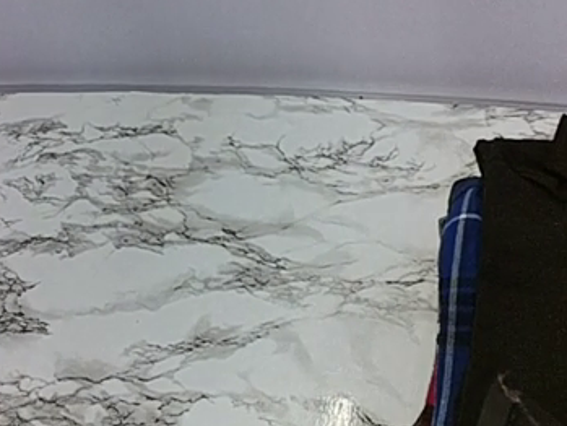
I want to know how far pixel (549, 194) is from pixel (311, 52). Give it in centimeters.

Just about 36.0 cm.

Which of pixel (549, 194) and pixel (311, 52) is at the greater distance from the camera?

Pixel (311, 52) is further away.

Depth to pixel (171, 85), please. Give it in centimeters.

Roughly 64.8 cm from the viewpoint.

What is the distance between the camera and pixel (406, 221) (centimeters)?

About 47.4 cm.

